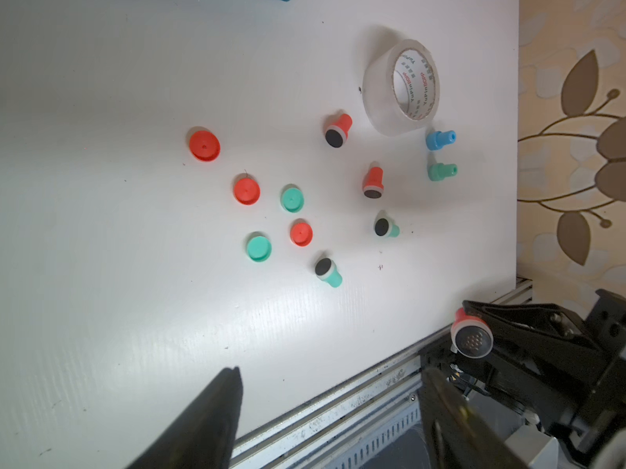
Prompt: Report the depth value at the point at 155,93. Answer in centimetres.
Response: 24 centimetres

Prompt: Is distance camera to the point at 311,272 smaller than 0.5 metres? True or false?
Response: true

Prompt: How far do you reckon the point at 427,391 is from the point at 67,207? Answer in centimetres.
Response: 28 centimetres

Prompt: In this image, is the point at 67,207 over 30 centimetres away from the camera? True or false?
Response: false

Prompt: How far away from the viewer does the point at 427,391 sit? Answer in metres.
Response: 0.09 metres

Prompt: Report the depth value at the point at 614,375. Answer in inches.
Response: 6 inches

